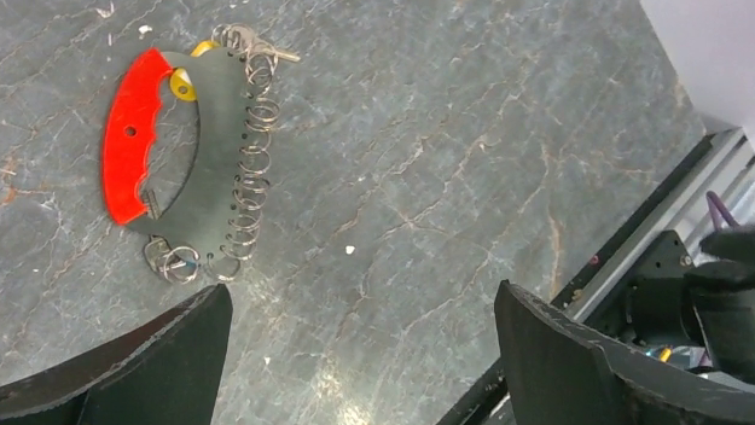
Q: left/right distance from the fingertips to the red crescent handle located at (x=135, y=103)
A: Left by 14.6 cm
Q: how much further forward from the fingertips to the red crescent handle located at (x=135, y=103)
A: 19.3 cm
